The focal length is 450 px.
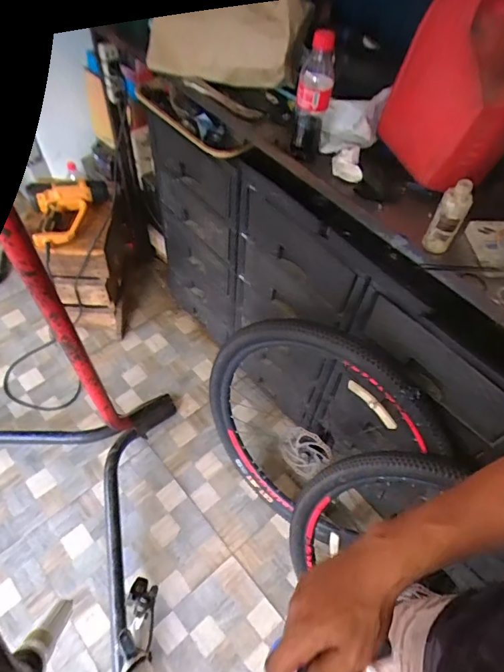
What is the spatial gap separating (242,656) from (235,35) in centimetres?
137.1

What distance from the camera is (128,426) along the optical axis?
4.167 feet

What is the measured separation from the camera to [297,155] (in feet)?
2.618

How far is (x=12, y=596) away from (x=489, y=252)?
1.333 meters

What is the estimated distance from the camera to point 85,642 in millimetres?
1116

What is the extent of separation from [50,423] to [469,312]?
1.224 metres

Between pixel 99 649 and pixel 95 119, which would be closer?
pixel 99 649

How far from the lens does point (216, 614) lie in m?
1.148

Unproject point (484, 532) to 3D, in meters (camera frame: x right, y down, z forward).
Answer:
(0.193, 0.163, 0.375)

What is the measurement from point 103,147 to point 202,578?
143.8 cm

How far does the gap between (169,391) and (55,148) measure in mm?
1095

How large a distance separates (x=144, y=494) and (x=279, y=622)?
1.602 ft

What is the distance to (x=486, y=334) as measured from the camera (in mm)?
673

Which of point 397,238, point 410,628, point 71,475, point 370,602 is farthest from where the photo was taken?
point 71,475

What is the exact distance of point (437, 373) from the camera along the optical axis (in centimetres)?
82.3

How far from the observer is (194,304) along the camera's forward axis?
1600mm

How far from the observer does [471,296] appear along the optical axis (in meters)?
0.644

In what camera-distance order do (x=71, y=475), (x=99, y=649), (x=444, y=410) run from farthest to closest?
(x=71, y=475)
(x=99, y=649)
(x=444, y=410)

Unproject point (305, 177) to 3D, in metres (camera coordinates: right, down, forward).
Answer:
(0.092, -0.271, 0.773)

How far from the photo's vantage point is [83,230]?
4.469 feet

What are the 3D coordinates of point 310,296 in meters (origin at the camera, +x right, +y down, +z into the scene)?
(0.129, -0.087, 1.001)

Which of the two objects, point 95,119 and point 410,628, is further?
point 95,119
